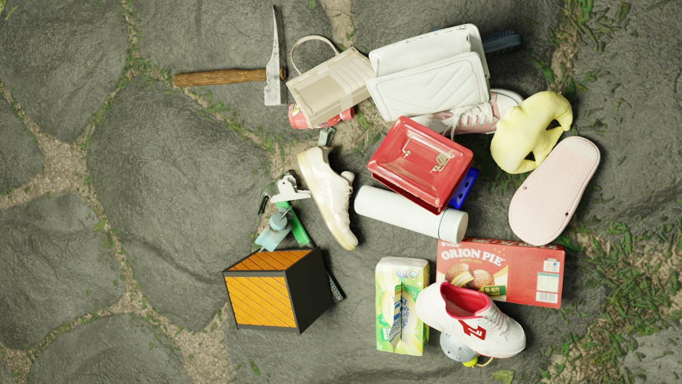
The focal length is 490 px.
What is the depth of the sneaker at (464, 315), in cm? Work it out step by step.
Edges: (422, 290), (524, 348)
True size parallel to the image plane ≈ 22.5 cm
Apparent size = √((524 - 422)² + (348 - 290)²) = 117 px
Distance = focal length × true size / apparent size = 490 × 22.5 / 117 = 94.2 cm
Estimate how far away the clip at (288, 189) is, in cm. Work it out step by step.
Edges: (270, 200), (310, 194)
True size parallel to the image plane ≈ 9.3 cm
Apparent size = √((310 - 270)² + (200 - 194)²) = 40 px
Distance = focal length × true size / apparent size = 490 × 9.3 / 40 = 113.9 cm
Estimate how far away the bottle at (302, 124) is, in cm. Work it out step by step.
Edges: (288, 111), (353, 117)
True size parallel to the image plane ≈ 14.2 cm
Apparent size = √((353 - 288)² + (117 - 111)²) = 65 px
Distance = focal length × true size / apparent size = 490 × 14.2 / 65 = 107.0 cm
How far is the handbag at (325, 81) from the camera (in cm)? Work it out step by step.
Edges: (301, 38), (340, 116)
True size parallel to the image plane ≈ 18.3 cm
Apparent size = √((340 - 301)² + (116 - 38)²) = 87 px
Distance = focal length × true size / apparent size = 490 × 18.3 / 87 = 103.1 cm
